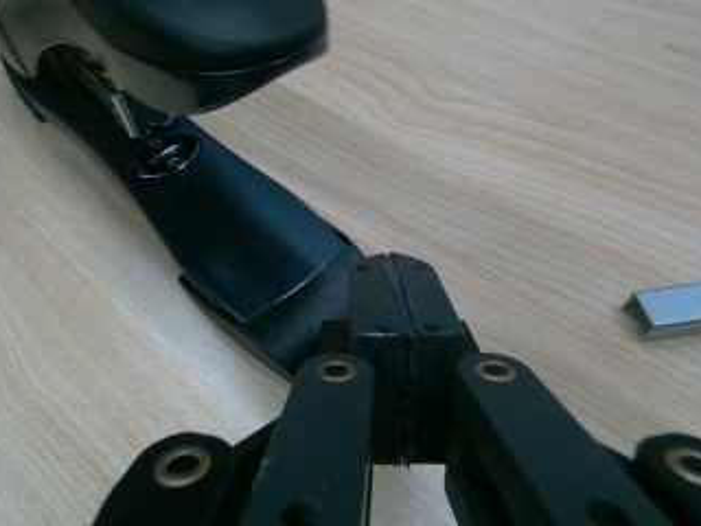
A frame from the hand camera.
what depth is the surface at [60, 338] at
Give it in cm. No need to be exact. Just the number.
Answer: 16
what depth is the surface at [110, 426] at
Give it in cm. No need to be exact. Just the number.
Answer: 14
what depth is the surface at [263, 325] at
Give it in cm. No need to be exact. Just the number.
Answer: 14
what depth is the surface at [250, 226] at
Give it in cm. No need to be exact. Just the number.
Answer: 16
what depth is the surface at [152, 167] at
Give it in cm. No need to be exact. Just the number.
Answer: 18
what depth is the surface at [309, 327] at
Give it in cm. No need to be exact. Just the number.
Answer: 14
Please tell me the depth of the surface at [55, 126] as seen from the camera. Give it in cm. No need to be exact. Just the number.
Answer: 21
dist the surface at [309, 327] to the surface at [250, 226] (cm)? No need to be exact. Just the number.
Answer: 4
